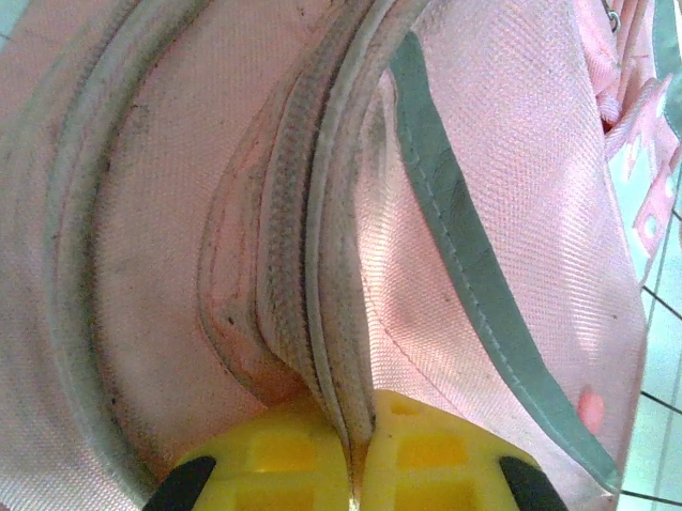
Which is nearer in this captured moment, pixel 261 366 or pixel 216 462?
pixel 216 462

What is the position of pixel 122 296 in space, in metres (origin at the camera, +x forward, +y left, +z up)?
(0.078, 0.040, -0.008)

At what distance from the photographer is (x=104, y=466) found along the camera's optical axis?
7.6cm

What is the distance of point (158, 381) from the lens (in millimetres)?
81

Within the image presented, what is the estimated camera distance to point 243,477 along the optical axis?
58 millimetres

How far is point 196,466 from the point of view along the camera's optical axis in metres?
0.06

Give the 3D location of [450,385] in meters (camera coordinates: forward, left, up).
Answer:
(0.120, -0.031, -0.037)

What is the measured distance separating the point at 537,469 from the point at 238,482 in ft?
0.14

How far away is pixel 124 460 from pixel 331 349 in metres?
0.04

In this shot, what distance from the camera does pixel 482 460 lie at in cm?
6.3

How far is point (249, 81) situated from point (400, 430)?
7.3 cm

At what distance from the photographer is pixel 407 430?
73 mm

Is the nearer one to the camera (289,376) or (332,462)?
(332,462)

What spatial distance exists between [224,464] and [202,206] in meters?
0.05

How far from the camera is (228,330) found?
81 millimetres

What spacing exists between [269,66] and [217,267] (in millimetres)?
42

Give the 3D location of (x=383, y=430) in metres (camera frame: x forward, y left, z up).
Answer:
(0.072, -0.007, -0.030)

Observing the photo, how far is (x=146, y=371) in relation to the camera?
80 mm

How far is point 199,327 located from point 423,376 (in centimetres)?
6.4

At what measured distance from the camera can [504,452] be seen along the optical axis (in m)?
0.07
